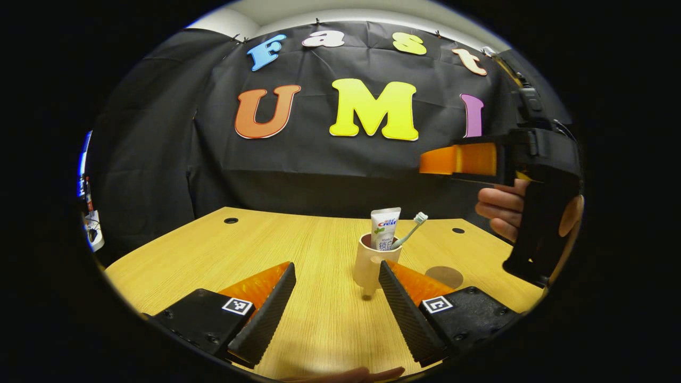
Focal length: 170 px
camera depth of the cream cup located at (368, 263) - 10 in
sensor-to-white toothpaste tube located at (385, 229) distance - 9 in
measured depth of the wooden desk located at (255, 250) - 14 in
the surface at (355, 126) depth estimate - 23 in
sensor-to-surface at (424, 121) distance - 22 in
